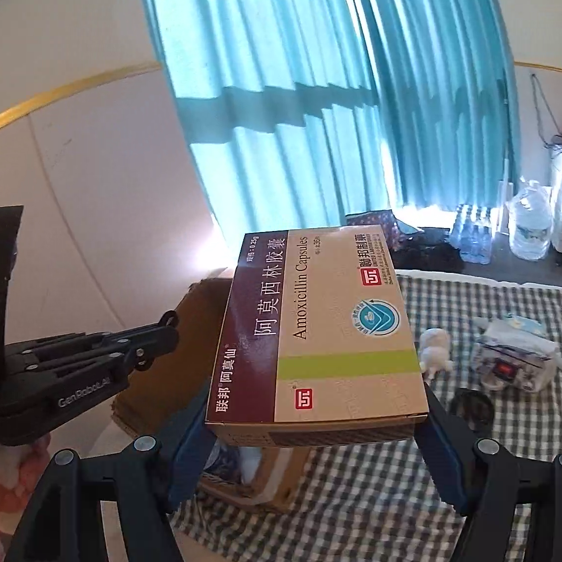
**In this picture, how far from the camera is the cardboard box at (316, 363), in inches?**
4.1 in

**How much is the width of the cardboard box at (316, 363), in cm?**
7.2 cm

